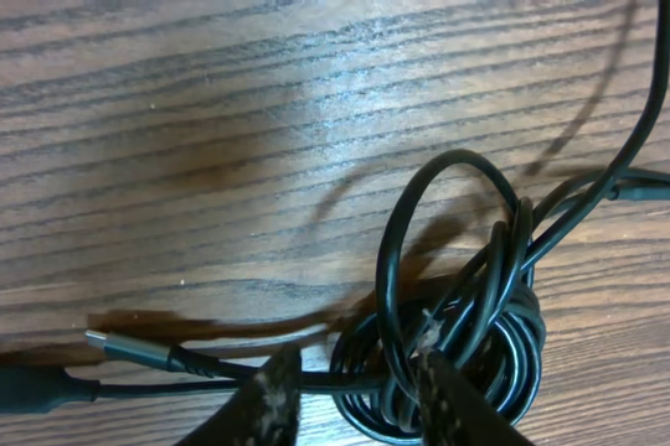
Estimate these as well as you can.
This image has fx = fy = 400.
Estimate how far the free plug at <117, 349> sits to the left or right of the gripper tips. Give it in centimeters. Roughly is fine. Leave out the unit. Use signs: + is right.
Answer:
-8
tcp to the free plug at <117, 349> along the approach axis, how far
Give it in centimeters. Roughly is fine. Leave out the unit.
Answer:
3
